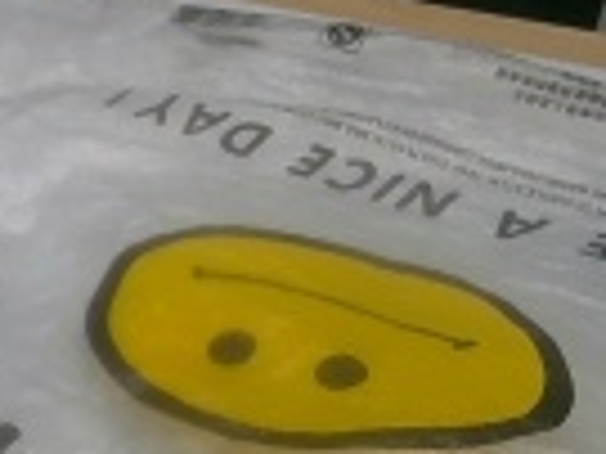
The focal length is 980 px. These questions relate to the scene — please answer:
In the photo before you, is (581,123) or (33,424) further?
(581,123)

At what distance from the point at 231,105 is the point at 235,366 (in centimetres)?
15.5

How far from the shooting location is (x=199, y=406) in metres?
0.232

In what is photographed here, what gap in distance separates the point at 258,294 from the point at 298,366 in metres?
0.031

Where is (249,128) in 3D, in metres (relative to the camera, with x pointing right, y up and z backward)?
(-0.021, 0.035, -0.360)

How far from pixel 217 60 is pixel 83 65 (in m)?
0.056

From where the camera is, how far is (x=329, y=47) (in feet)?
1.387

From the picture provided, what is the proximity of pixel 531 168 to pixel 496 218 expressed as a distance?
1.35 inches

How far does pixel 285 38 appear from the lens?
0.430m

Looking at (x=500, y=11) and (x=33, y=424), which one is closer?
(x=33, y=424)

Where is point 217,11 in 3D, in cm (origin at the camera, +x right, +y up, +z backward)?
(-4.0, 9.8, -45.6)

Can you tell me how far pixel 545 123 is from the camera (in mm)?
364

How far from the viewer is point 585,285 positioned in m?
0.291

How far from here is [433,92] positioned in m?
0.387

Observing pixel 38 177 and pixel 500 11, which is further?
pixel 500 11

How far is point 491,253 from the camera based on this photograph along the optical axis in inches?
11.78

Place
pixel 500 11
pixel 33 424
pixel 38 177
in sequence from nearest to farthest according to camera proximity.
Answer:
pixel 33 424, pixel 38 177, pixel 500 11

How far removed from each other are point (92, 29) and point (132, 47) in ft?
0.107

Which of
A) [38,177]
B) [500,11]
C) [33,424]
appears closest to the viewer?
[33,424]

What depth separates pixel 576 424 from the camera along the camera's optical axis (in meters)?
0.245

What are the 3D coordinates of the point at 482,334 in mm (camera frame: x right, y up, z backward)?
(44, -28, -267)

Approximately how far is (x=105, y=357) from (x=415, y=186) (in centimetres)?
12.5

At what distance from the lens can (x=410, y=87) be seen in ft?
1.276
